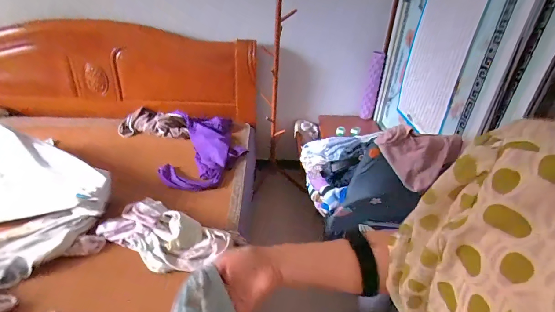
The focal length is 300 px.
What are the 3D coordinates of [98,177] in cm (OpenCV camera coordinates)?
(-72.9, 8.7, 120.8)

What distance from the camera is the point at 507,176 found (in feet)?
0.675

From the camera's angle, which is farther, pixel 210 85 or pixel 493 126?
pixel 210 85

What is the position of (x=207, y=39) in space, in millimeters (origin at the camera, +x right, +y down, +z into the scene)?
(-416, -693, 1761)

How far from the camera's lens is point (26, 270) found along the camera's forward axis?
965mm

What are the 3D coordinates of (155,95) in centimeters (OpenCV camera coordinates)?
(-84.1, -41.7, 204.5)

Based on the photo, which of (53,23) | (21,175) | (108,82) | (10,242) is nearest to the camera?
(10,242)

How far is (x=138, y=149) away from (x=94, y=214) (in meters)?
1.045

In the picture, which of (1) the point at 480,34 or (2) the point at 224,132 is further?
(2) the point at 224,132

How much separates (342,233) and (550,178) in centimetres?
124.6

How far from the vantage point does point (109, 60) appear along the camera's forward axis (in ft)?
6.070

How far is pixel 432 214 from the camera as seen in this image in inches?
11.11

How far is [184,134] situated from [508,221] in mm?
1785

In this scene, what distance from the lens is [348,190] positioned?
4.071 ft

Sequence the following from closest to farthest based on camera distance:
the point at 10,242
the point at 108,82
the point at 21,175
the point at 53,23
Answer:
1. the point at 10,242
2. the point at 21,175
3. the point at 53,23
4. the point at 108,82

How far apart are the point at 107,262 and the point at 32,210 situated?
450mm

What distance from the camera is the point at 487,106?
1064mm

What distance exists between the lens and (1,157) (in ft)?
4.407

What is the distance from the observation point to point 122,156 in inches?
84.72

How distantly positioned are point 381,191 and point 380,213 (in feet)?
0.413

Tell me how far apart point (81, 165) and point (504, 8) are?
5.442 feet

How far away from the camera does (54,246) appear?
1038 mm

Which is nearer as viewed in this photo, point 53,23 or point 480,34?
point 480,34
